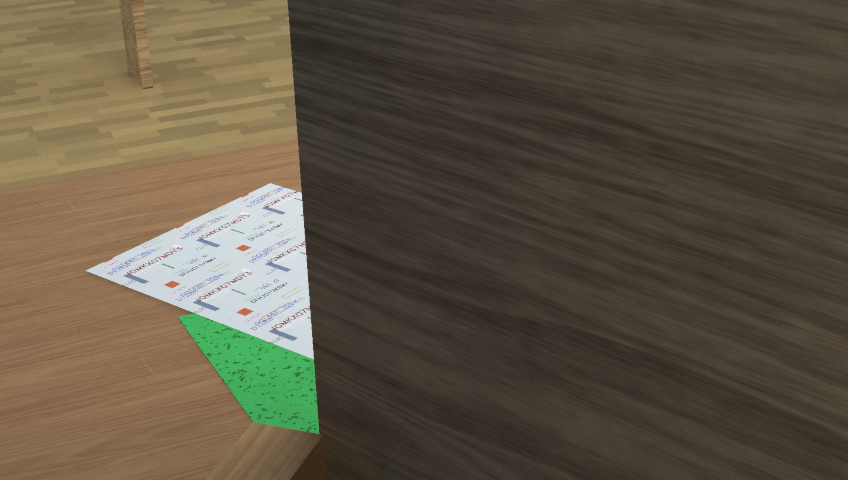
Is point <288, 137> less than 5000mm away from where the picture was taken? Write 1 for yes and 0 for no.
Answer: 1
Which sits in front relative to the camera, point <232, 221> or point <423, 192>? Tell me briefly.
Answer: Point <423, 192>, by the look of it.
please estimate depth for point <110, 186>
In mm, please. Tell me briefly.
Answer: 1215mm.
